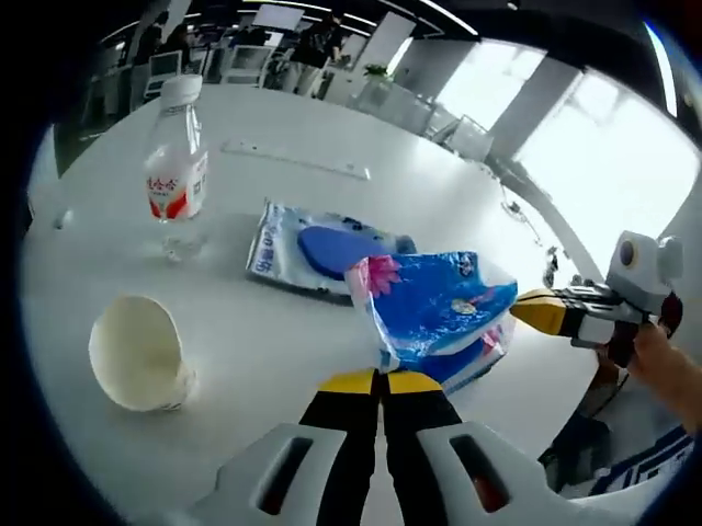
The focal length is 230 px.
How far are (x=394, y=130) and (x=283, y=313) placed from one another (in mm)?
863

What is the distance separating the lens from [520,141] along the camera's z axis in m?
1.944

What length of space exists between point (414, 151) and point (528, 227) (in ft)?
2.097

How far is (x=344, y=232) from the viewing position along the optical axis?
29.4 cm

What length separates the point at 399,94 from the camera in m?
1.540

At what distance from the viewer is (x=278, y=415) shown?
14.9cm

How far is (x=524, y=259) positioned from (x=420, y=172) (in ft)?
1.337

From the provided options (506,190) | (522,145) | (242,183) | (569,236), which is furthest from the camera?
(522,145)

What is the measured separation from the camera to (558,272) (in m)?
0.773

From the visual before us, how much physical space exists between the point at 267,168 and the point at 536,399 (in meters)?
0.599

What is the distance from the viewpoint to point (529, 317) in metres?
0.155

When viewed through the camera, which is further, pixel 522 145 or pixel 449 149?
pixel 522 145

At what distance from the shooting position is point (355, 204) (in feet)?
1.197

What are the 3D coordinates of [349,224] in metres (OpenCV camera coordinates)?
(-0.034, -0.064, 0.317)

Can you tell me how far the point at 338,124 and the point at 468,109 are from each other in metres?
3.393

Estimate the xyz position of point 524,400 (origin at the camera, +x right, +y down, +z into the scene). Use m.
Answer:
(0.238, 0.205, 0.267)

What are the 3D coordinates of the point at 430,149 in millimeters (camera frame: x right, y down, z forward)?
(235, -501, 854)

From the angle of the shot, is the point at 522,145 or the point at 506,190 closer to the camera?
the point at 506,190

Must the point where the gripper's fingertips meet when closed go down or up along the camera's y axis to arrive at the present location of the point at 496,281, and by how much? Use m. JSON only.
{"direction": "up", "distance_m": 0.041}

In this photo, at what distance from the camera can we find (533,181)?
1863mm

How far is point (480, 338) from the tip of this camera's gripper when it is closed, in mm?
82

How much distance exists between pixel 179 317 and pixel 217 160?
0.897ft

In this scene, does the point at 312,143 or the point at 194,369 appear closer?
the point at 194,369

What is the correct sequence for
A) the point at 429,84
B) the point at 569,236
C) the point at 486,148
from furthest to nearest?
the point at 429,84 > the point at 486,148 > the point at 569,236

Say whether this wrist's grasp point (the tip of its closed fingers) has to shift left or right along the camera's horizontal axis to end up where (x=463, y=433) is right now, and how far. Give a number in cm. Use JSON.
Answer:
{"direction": "right", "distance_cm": 3.0}

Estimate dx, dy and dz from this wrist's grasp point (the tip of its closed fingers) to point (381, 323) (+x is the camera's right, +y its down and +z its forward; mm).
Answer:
(7, -21, 1)

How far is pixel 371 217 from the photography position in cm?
36.1
